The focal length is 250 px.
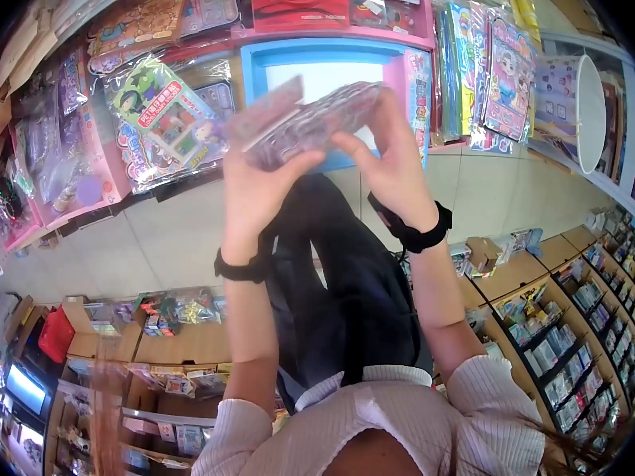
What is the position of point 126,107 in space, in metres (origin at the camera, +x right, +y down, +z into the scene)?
(-0.205, -0.145, 0.176)

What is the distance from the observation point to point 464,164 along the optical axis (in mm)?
1181

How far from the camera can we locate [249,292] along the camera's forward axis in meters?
0.259

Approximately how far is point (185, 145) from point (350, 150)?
193mm

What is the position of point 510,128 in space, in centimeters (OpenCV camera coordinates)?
(27.0, -15.4, 23.5)

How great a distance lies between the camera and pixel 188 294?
4.008 ft

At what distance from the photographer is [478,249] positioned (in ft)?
4.408

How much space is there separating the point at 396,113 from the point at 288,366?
422 mm

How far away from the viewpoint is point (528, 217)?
1490 millimetres

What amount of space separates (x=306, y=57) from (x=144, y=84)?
187mm

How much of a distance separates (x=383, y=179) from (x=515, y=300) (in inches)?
75.60

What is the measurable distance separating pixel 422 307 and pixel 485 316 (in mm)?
1376

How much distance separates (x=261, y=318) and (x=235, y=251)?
0.095 meters

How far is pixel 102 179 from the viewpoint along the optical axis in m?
0.217

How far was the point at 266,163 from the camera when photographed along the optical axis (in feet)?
0.623

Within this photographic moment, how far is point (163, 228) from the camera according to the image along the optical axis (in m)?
1.267

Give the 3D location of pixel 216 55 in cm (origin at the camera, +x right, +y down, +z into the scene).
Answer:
(-11.4, -21.5, 20.7)

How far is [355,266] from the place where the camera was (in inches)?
21.34
